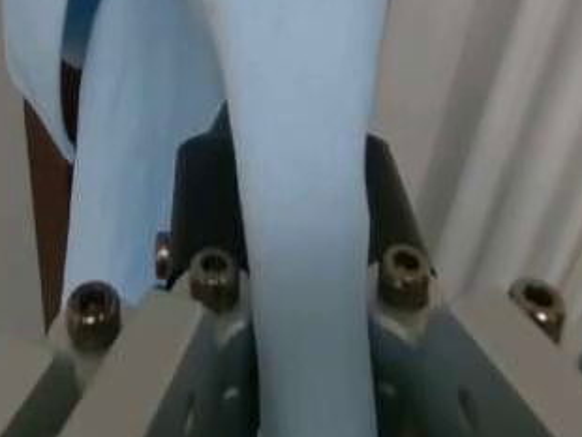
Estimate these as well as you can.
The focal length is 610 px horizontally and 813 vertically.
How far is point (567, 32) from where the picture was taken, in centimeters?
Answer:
52.7
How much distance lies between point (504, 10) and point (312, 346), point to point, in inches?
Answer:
20.0
